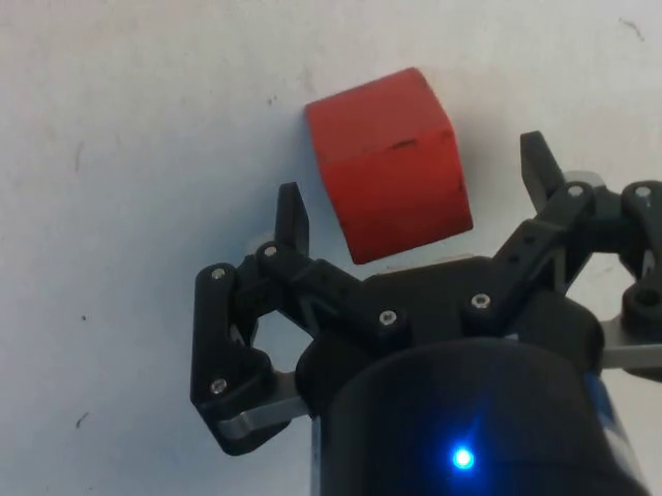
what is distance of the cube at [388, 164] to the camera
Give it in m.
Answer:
0.217 m.
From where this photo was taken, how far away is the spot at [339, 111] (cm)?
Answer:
24.1 cm.
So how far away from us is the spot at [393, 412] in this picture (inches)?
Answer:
4.4 in.
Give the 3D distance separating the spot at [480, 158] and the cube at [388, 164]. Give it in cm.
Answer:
7.9 cm.
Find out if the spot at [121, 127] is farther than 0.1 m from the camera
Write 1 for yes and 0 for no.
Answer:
1
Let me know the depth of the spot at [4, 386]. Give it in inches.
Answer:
13.2 in.
